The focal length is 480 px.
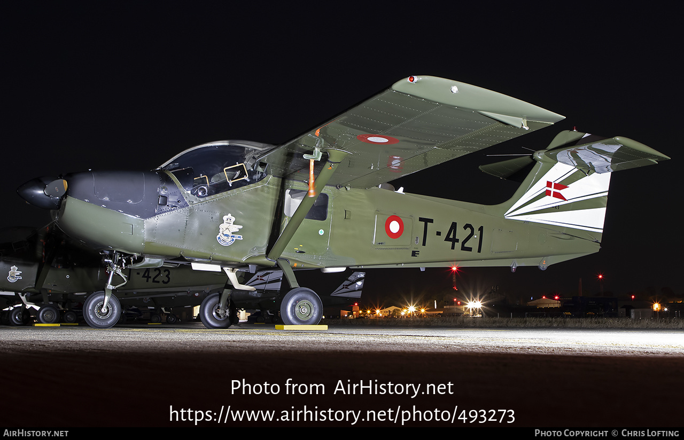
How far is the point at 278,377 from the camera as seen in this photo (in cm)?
167

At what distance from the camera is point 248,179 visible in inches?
295

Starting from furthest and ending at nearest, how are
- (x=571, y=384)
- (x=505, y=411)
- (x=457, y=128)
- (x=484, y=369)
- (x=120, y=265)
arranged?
1. (x=120, y=265)
2. (x=457, y=128)
3. (x=484, y=369)
4. (x=571, y=384)
5. (x=505, y=411)

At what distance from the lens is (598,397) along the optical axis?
136 cm

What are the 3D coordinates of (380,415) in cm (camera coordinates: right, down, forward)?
(10, 48, 119)

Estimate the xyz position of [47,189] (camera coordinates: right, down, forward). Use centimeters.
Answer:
(-394, -40, 649)

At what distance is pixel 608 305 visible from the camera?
3181 centimetres

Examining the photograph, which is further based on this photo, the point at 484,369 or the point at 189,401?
the point at 484,369

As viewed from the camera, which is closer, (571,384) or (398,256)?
(571,384)

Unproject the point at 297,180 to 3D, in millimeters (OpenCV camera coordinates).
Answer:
(-722, -652, 7945)

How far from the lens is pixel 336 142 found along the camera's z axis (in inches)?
263

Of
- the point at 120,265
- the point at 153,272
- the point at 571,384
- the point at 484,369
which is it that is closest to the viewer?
the point at 571,384

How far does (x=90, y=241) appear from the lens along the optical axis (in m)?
6.82

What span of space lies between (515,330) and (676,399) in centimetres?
912

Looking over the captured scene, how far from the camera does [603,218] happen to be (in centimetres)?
1092

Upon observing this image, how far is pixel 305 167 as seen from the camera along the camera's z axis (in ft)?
24.8

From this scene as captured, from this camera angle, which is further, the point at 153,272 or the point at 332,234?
the point at 153,272

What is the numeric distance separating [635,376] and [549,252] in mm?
9184

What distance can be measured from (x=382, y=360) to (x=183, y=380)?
99cm

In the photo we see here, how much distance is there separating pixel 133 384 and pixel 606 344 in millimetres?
3577

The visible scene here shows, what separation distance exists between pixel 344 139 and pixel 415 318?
49.1 feet

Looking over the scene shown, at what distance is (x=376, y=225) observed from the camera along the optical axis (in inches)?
332

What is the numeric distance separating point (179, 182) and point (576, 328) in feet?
32.0
